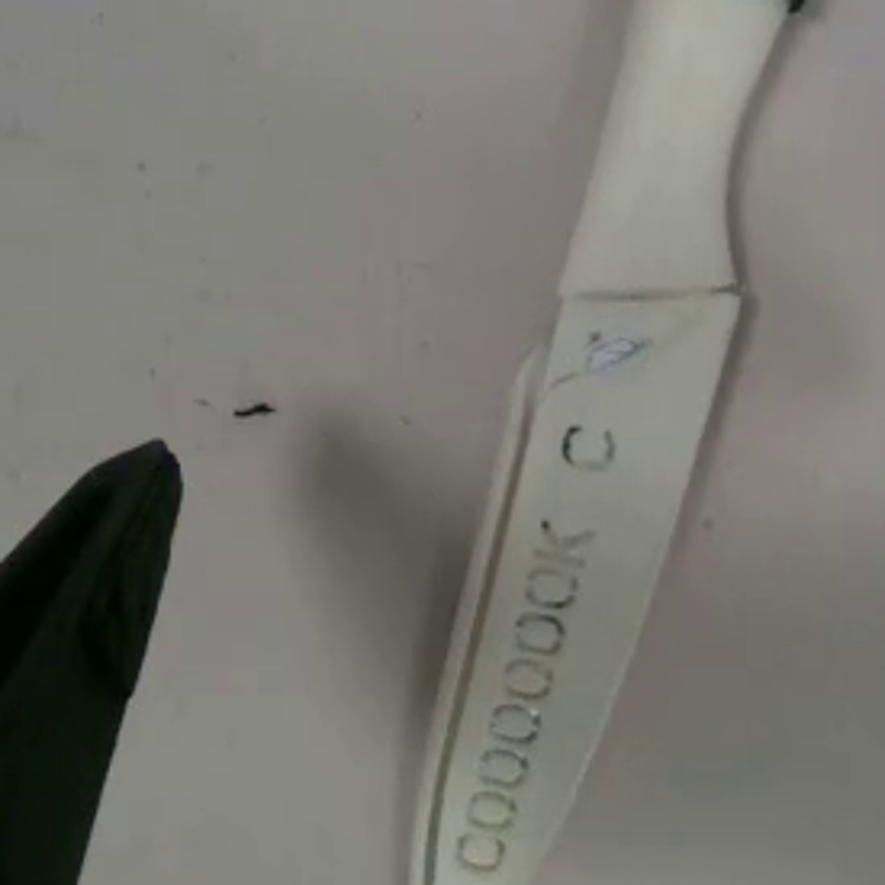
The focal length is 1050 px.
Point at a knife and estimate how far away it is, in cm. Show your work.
Position in the image: (613, 400)
Opposite edges: (508, 422), (691, 472)
Apparent size = √((691 − 508)² + (472 − 422)²) = 190 px
True size ≈ 2.4 cm
Depth = focal length × true size ÷ apparent size = 1050 × 2.4 ÷ 190 = 13.3 cm
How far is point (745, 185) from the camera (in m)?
0.13
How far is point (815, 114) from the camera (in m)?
0.12
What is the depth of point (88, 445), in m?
0.14
